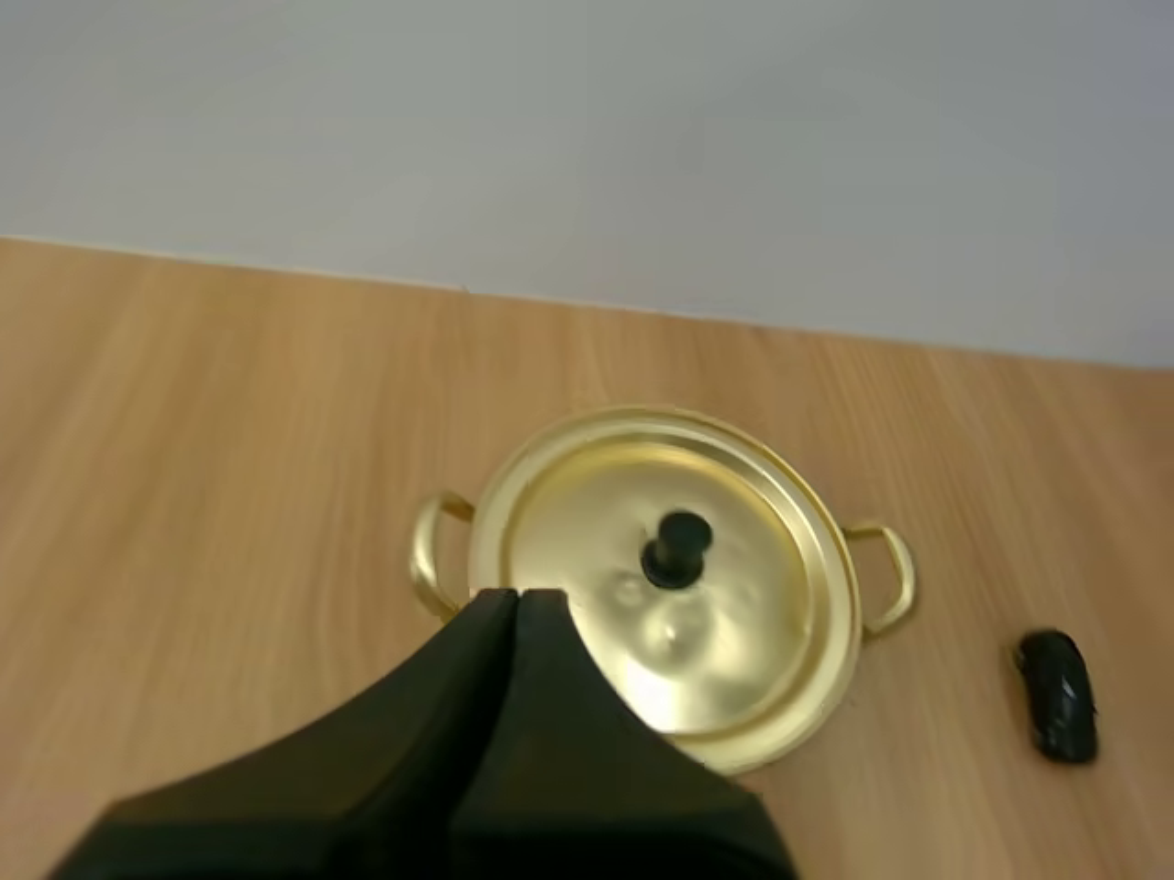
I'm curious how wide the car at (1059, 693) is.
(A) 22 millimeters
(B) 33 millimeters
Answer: (B)
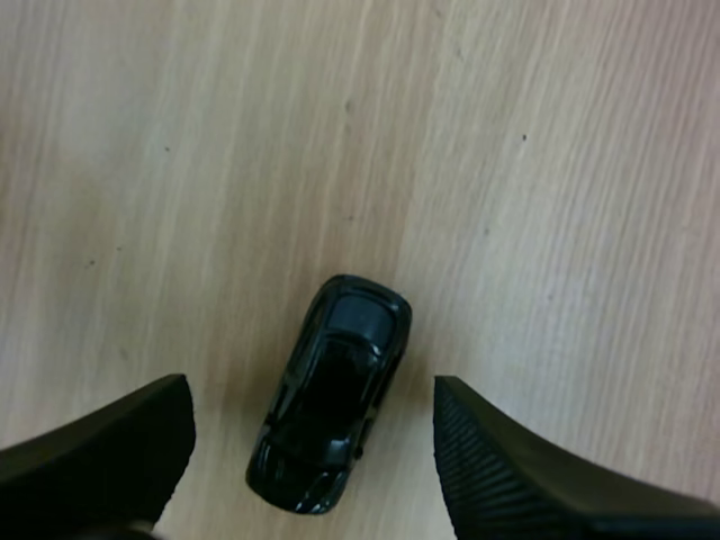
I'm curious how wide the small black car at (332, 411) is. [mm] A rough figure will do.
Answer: 27 millimeters
